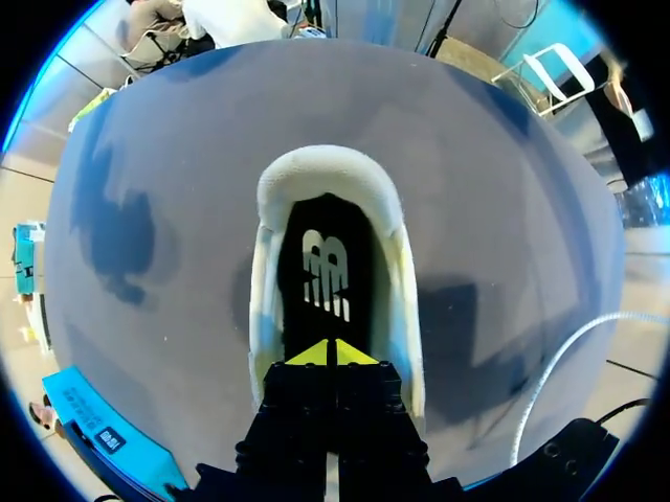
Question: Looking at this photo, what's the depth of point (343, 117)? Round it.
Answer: Seen from the camera, point (343, 117) lies at a depth of 18 centimetres.

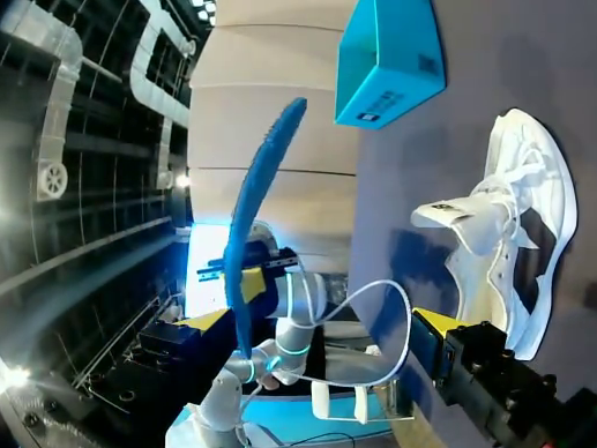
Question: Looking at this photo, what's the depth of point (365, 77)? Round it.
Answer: Seen from the camera, point (365, 77) lies at a depth of 66 centimetres.

